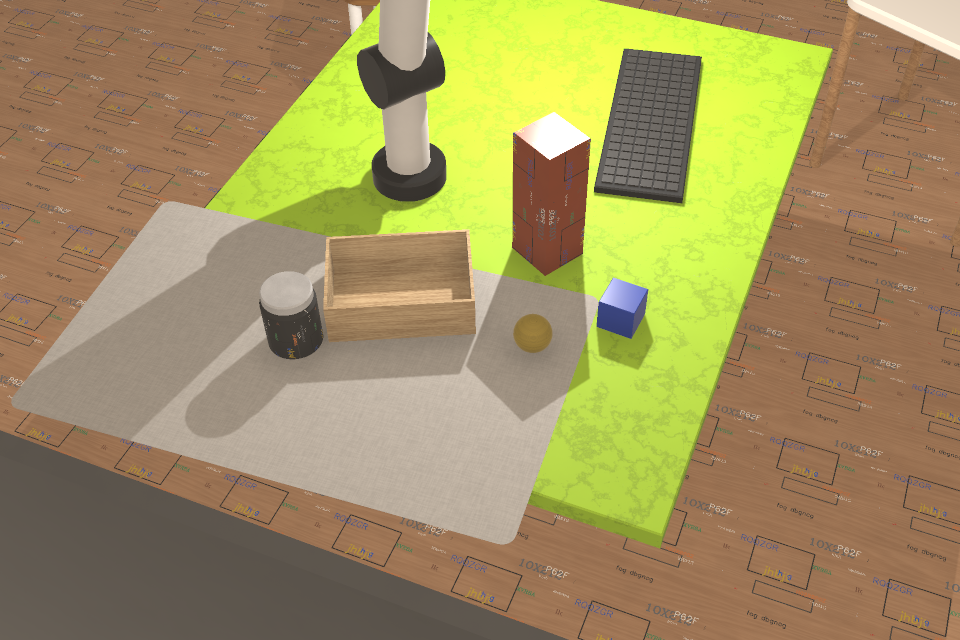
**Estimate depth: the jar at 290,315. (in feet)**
4.6 ft

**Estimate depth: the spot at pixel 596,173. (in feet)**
5.6 ft

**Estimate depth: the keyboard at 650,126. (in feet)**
5.8 ft

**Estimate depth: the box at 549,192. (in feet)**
4.7 ft

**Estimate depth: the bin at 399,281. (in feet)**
5.1 ft

